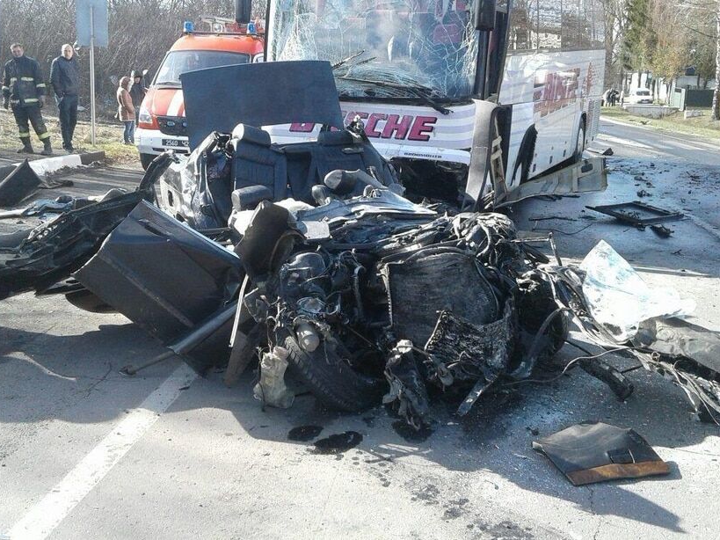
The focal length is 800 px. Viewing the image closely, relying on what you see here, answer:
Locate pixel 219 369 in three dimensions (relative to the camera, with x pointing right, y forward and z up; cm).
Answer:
(-87, 498, -62)

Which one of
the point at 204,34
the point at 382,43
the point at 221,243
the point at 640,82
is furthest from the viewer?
the point at 640,82

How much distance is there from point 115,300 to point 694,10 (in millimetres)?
48449

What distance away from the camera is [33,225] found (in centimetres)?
895

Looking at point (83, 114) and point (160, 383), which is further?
point (83, 114)

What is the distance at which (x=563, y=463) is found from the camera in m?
3.85

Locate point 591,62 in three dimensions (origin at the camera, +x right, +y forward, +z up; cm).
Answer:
(413, 1435, 371)

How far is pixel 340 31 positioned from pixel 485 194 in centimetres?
250

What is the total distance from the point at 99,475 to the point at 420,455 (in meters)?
1.52

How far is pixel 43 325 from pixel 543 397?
3.52 metres

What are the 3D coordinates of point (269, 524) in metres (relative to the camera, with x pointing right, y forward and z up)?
(-0.37, 3.31, -1.05)

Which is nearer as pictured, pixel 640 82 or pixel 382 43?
pixel 382 43

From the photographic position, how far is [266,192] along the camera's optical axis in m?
5.96

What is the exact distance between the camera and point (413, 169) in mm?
8518

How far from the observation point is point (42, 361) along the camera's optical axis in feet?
16.6

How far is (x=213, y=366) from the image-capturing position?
15.9ft

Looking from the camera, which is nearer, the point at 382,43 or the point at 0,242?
the point at 0,242

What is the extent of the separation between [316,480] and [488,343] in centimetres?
130

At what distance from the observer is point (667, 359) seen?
4465 mm

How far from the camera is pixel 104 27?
16274 millimetres

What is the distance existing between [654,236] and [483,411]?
20.6 ft

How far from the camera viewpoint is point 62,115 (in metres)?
15.1

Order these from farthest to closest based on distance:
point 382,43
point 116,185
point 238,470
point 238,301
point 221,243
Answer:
point 116,185 > point 382,43 > point 221,243 > point 238,301 > point 238,470
